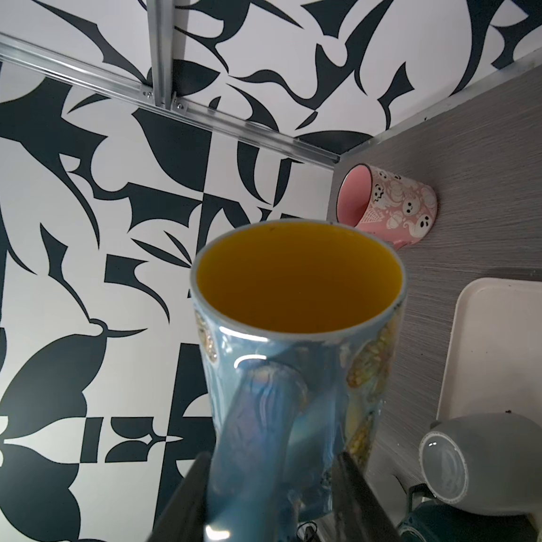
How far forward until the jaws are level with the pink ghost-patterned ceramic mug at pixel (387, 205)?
Still 13.8 inches.

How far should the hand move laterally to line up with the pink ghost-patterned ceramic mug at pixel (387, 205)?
5.1 inches to the right, approximately.

